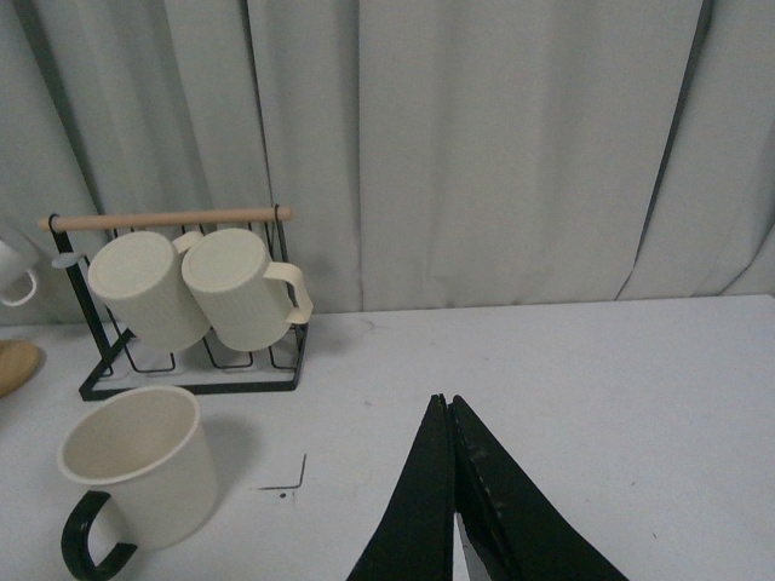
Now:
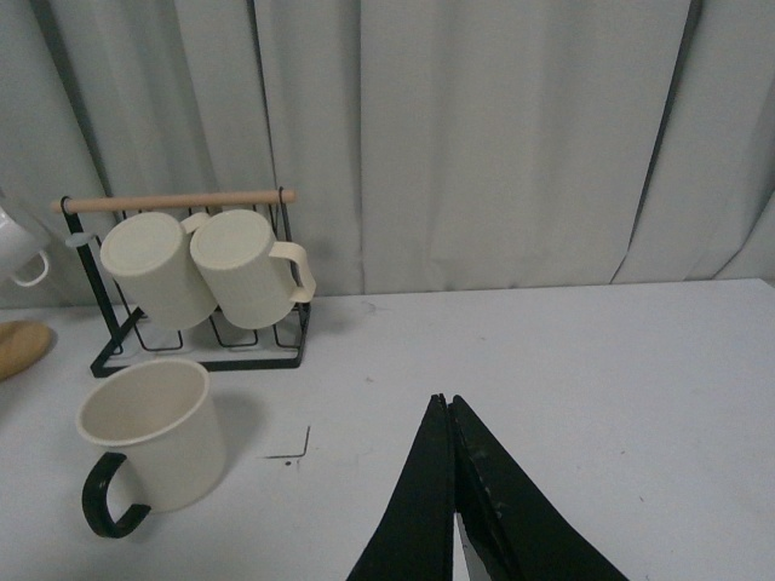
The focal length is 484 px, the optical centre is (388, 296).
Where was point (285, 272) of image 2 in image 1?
[280, 294]
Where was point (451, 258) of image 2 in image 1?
[452, 274]
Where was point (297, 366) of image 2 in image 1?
[293, 388]
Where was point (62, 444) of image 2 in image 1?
[47, 474]
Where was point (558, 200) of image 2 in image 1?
[563, 215]
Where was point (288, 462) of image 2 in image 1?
[283, 494]
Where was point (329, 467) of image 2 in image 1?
[327, 500]
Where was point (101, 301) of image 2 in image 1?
[90, 322]
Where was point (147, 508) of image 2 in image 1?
[133, 547]
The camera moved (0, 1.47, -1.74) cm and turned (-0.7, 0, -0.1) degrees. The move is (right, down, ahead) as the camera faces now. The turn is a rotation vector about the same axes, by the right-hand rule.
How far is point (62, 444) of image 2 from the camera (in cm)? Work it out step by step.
In image 1: (47, 474)
Lens distortion: small
Without the rotation = (47, 474) rotated by (0.7, 0, 0.1) degrees = (48, 467)
Parallax in y = 467 - 444 = 23 px
Pixels from centre = 467 - 296 = 171 px
Depth = (focal length * move down - pixels from centre * move ahead) / parallax = (484 * 1.47 - 171 * (-1.74)) / 23 = (711.48 - (-297.54)) / 23 = 1009.02 / 23 = 43.9 cm
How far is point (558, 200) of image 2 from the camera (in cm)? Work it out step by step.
In image 1: (563, 215)
Lens distortion: small
Without the rotation = (563, 215) rotated by (0.7, 0, 0.1) degrees = (564, 209)
Parallax in y = 209 - 200 = 9 px, too small to triangulate
Estimated depth: about 56.8 cm
